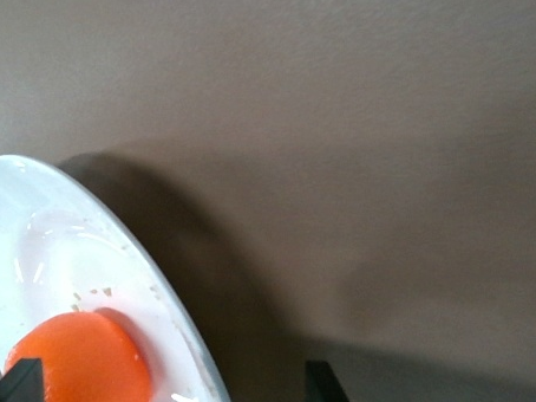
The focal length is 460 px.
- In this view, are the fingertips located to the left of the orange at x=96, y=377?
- No
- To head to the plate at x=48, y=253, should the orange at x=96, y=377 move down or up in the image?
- Up
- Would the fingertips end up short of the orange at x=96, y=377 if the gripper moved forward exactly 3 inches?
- No
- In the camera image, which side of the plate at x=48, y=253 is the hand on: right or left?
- Right
